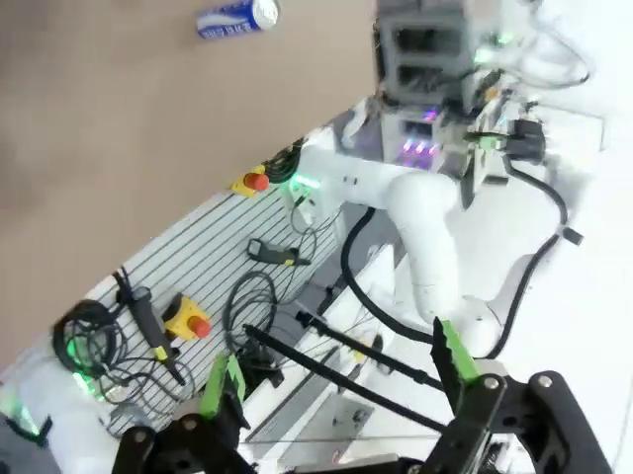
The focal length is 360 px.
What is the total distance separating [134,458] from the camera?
0.273 feet

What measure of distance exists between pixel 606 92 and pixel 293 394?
2.769 meters

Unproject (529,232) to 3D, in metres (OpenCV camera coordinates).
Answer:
(1.909, -0.088, 2.836)

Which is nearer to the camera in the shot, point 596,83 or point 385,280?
point 385,280

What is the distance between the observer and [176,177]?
0.519 meters

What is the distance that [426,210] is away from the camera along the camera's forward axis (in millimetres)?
717

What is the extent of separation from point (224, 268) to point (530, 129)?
2.517 ft

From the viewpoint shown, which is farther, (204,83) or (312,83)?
(312,83)

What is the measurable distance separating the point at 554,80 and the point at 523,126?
1.736 meters

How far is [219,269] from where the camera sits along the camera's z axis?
84.0 cm

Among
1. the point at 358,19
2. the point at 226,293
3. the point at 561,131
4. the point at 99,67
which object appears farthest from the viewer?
the point at 561,131

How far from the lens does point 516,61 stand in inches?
72.55

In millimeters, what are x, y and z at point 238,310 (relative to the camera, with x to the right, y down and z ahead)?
(-207, 181, 925)

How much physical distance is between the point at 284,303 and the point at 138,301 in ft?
1.653

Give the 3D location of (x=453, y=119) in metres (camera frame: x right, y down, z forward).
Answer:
(0.994, -0.892, 2.384)

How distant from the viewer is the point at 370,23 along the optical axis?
75.8cm

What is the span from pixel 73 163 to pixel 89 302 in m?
0.302

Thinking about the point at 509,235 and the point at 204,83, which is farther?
the point at 509,235

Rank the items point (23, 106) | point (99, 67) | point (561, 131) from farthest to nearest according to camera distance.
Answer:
1. point (561, 131)
2. point (99, 67)
3. point (23, 106)

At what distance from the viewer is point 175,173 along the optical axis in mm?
515

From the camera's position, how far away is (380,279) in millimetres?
1338

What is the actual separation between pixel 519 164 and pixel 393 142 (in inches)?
88.49

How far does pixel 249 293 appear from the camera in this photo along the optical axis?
0.942m
